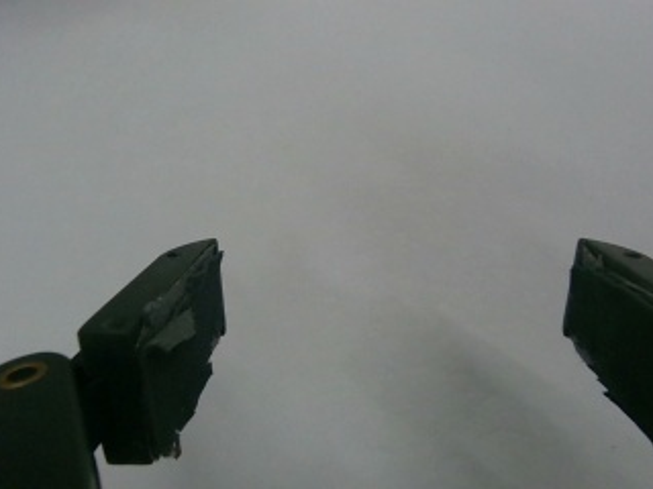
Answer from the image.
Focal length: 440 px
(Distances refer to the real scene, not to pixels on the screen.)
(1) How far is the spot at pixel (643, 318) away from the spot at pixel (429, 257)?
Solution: 81 mm.
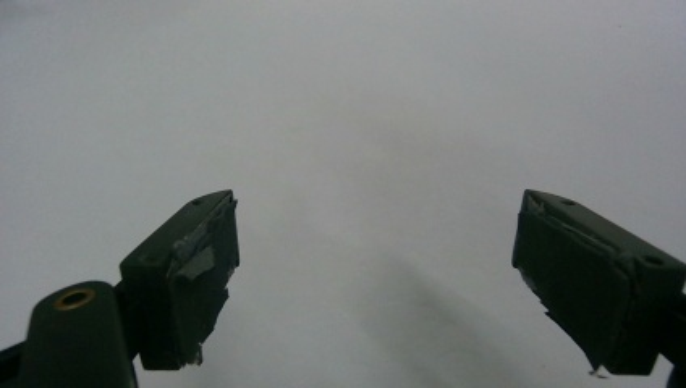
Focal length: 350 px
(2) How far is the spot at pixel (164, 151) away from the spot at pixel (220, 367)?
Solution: 117 mm.
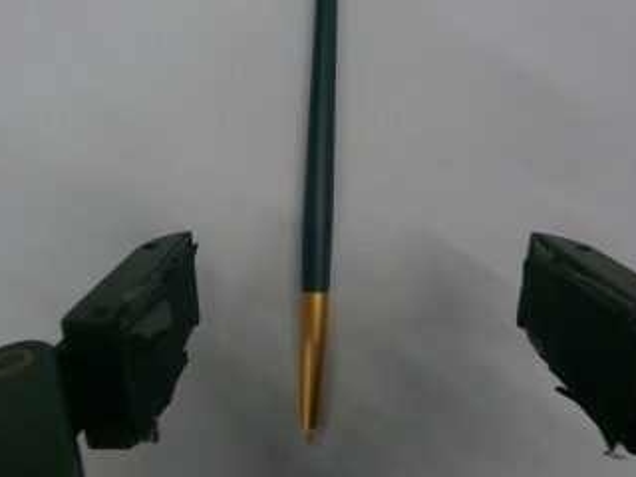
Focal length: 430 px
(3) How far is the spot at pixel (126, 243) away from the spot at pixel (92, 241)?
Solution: 9 mm.
